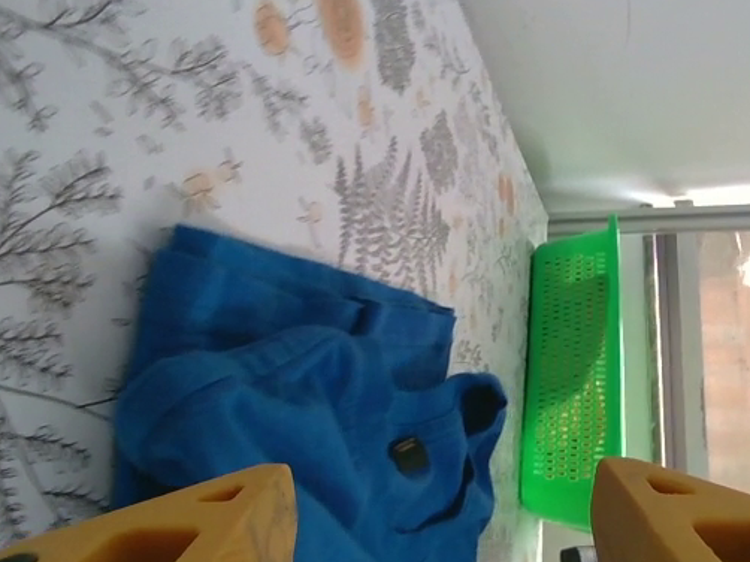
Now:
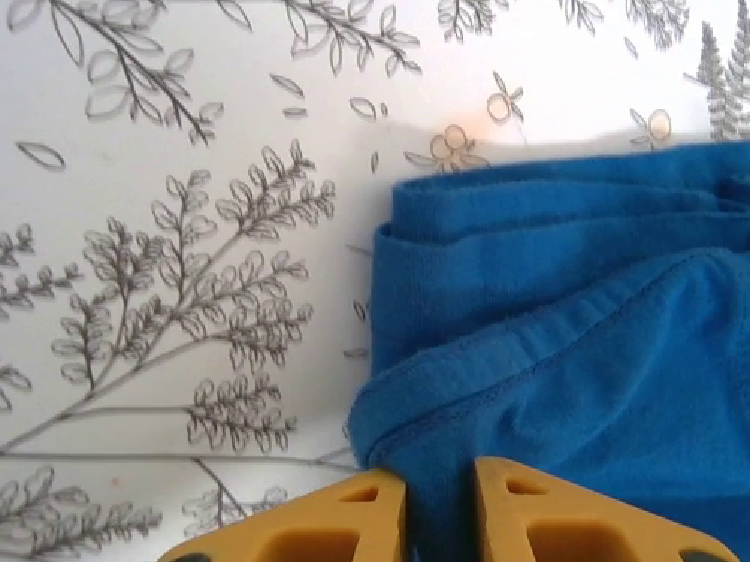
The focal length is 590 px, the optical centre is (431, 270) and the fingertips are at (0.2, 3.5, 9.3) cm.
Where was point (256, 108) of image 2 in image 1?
[79, 120]
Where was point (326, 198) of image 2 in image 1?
[116, 198]
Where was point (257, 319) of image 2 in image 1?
[56, 276]
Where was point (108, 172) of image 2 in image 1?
out of view
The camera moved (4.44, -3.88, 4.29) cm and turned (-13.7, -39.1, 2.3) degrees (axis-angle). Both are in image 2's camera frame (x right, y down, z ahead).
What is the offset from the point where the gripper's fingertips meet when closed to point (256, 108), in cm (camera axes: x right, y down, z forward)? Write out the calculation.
Same point in image 1: (79, 120)
Lens distortion: small
Corrected for the turn = (79, 120) rotated by (13.7, 39.1, -2.3) degrees = (501, -7)
Shift in x = 501 − 256 = 245 px
Pixels from centre = 501 − 431 = 70 px
Depth = (focal length × move right − pixels from centre × move ahead) / shift = (590 × 4.44 − 70 × 4.29) / 245 = (2619.6 − 300.3) / 245 = 2319.3 / 245 = 9.5 cm
Right of the camera = (x − centre x) × depth / focal length = (256 − 431) × 9.5 / 590 = -2.8 cm
Down from the camera = (y − centre y) × depth / focal length = (108 − 270) × 9.5 / 590 = -2.6 cm
From the fingertips = (right, down, depth) − fingertips = (-2.8, -2.6, 9.5) − (0.2, 3.5, 9.3) = (-3.0, -6.1, 0.2) cm
Would closing now pinch that exact spot? no
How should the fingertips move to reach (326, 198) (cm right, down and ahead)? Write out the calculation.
Same point in image 1: (116, 198)
Lens distortion: small
Corrected for the turn = (116, 198) rotated by (13.7, 39.1, -2.3) degrees = (537, 63)
Shift in x = 537 − 326 = 211 px
Pixels from centre = 537 − 431 = 106 px
Depth = (focal length × move right − pixels from centre × move ahead) / shift = (590 × 4.44 − 106 × 4.29) / 211 = (2619.6 − 454.74) / 211 = 2164.86 / 211 = 10.3 cm
Right of the camera = (x − centre x) × depth / focal length = (326 − 431) × 10.3 / 590 = -1.8 cm
Down from the camera = (y − centre y) × depth / focal length = (198 − 270) × 10.3 / 590 = -1.3 cm
From the fingertips = (right, down, depth) − fingertips = (-1.8, -1.3, 10.3) − (0.2, 3.5, 9.3) = (-2.0, -4.8, 1.0) cm
Would closing now pinch that exact spot? no
